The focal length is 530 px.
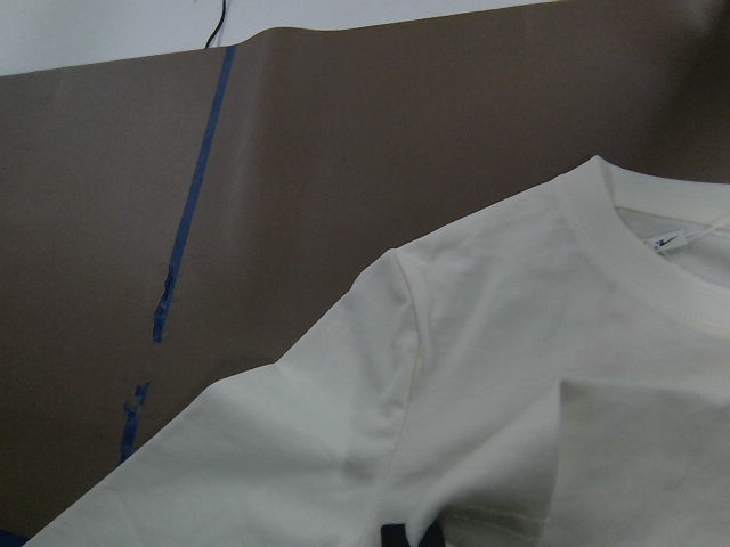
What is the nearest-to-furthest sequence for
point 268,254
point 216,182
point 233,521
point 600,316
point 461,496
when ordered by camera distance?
point 461,496 → point 600,316 → point 233,521 → point 268,254 → point 216,182

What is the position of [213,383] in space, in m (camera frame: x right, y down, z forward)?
(-0.098, 0.072, 0.339)

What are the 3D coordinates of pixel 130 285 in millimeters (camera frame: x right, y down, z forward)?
(-175, 10, 391)

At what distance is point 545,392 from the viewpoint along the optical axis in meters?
0.274

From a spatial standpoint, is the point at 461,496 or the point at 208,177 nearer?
the point at 461,496

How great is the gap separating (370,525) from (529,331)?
5.31 inches

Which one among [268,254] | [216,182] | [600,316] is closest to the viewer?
[600,316]

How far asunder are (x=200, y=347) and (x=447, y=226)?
18.2 cm

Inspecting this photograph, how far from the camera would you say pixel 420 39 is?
38.2 cm

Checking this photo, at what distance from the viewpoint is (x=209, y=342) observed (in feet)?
1.157

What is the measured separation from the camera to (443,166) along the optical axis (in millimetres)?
341

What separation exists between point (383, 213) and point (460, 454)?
0.154 metres

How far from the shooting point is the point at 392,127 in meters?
0.364

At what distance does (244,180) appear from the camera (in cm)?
39.0

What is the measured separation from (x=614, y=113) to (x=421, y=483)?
24.2 centimetres

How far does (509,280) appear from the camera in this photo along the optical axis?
0.988 ft

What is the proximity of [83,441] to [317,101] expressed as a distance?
29.0 cm

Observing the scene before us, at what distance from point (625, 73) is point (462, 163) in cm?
11.1

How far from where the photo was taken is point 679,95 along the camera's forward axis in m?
0.307

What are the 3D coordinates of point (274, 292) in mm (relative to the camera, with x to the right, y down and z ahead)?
(-61, 14, 350)

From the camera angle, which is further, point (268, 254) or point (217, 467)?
point (268, 254)

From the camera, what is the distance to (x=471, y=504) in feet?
0.738

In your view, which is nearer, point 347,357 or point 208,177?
point 347,357
